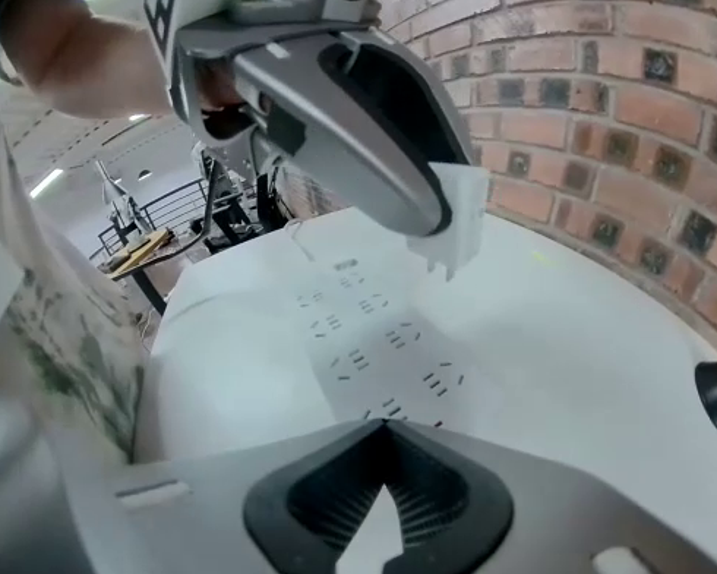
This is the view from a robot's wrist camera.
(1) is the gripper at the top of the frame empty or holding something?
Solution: holding something
(2) between point 452,151 and point 193,372 which is further from camera
Solution: point 193,372
(3) Estimate how far from the lens the charger at 451,230 is.
Solution: 83 millimeters
(4) In three-dimensional space, how far apart are point 300,249 and the charger at 451,230?
Solution: 289 millimeters
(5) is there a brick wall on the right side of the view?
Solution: yes, there is
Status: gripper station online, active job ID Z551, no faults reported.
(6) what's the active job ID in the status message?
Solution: The active job ID is Z551.
(7) What's the distance from my viewpoint to point 220,292?
Solution: 290 millimeters
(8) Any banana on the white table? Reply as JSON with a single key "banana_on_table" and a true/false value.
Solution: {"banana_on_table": false}
